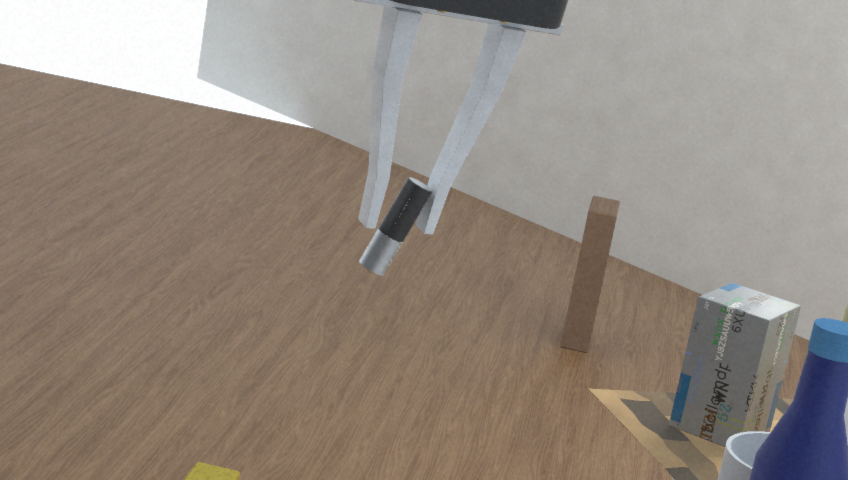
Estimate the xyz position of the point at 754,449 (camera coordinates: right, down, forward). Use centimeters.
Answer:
(23.4, 14.8, 120.8)

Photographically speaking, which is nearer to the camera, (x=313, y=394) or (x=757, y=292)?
(x=757, y=292)

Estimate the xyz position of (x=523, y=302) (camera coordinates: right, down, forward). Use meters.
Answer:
(0.259, 0.162, 4.434)

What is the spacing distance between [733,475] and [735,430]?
299 millimetres

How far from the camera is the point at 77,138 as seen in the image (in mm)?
5246

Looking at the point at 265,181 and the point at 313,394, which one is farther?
the point at 265,181

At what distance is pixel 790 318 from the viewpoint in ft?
4.787

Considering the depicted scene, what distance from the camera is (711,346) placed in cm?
144.6

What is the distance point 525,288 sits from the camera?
4.555 m

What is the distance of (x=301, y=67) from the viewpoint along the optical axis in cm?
595.9

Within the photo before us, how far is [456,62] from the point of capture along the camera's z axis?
17.770 feet

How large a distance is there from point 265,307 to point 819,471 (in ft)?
10.085

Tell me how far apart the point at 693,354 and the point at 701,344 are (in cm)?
1.2

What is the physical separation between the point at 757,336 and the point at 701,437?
0.348 feet

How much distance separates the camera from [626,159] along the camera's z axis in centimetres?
495.1

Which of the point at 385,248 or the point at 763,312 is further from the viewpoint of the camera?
the point at 763,312

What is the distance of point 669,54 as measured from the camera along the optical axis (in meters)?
4.813
